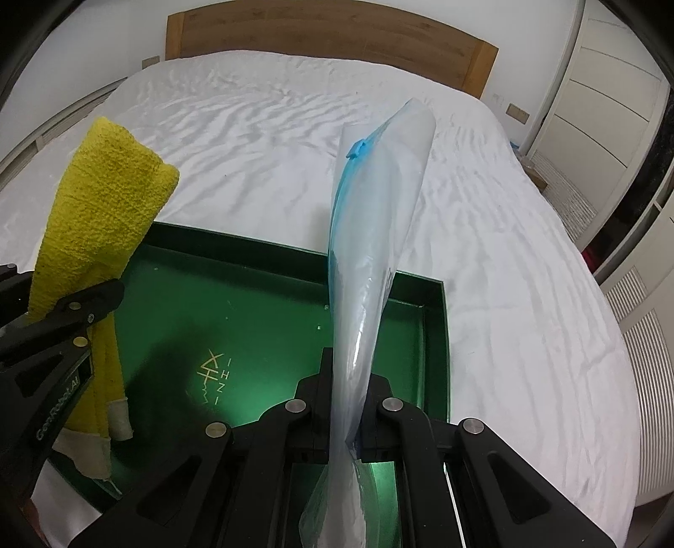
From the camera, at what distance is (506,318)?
6.23 inches

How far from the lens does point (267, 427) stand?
6.1 centimetres

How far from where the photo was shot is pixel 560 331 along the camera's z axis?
0.16 m

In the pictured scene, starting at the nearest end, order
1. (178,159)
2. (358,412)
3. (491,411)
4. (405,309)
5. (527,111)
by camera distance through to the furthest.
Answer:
(358,412) → (491,411) → (405,309) → (178,159) → (527,111)

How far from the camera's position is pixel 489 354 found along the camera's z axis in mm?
136

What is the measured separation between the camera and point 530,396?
0.12m

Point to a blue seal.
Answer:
(359, 149)

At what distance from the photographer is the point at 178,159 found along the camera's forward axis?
201 mm

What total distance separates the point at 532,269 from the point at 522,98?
148.2 cm

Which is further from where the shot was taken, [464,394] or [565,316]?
[565,316]

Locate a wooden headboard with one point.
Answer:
[329, 32]

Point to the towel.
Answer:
(100, 211)

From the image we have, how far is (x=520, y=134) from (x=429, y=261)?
1.61 meters

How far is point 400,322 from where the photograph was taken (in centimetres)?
14.4

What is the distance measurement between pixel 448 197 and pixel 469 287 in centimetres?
12.5

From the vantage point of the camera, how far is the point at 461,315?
151 millimetres

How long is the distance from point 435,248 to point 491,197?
18.2 cm

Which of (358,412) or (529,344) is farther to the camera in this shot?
(529,344)

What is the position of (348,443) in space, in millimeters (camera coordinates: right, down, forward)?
(3, 45, 69)

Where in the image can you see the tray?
(260, 321)

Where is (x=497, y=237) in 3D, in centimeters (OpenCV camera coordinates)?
(15.6, -5.1, 22.5)
